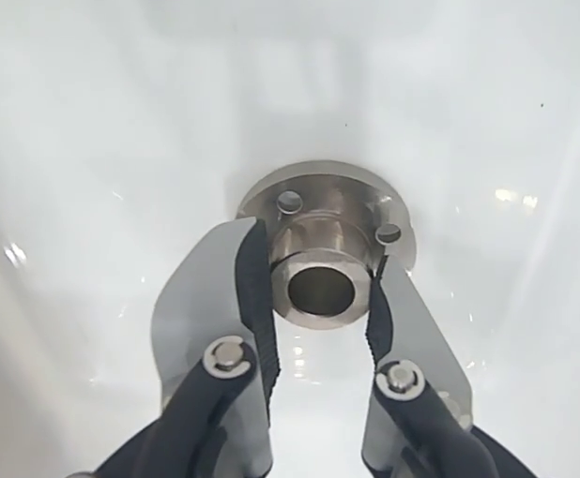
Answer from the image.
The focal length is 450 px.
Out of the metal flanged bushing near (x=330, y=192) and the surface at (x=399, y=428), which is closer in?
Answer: the surface at (x=399, y=428)
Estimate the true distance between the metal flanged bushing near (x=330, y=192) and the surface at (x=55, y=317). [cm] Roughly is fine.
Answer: 11 cm
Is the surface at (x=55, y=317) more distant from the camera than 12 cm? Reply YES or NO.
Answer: YES
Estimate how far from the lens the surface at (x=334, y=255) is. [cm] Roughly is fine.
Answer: 12 cm
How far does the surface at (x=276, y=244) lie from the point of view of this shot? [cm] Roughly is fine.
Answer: 13 cm
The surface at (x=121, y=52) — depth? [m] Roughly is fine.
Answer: 0.11 m
